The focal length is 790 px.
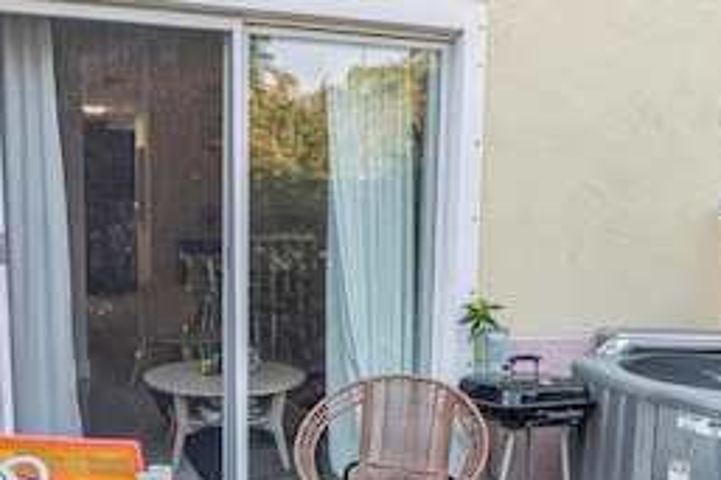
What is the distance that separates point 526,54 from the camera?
385cm

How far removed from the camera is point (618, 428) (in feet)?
10.7

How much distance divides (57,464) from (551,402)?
1990 mm

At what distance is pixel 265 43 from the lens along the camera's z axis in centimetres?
349

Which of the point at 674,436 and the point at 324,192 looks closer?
the point at 674,436

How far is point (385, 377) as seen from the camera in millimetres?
3397

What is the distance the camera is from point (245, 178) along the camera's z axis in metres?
3.42

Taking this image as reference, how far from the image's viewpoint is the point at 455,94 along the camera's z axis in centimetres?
377

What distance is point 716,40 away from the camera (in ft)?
14.0

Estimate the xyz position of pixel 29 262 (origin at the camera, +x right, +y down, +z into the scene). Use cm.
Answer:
(-136, 10, 316)

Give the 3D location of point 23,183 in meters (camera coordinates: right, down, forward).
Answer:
(-1.36, -0.22, 3.14)

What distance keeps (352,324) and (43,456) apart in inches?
62.2

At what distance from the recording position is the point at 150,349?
3.35 meters

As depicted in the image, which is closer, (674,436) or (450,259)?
(674,436)

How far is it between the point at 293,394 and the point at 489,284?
108cm

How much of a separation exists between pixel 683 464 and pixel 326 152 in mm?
1964

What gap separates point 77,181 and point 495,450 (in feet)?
7.64

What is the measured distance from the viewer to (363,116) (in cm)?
373

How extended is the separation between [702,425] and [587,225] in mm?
1379

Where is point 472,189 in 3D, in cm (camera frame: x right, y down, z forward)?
(51, -22, 376)

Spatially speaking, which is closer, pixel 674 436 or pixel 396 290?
pixel 674 436
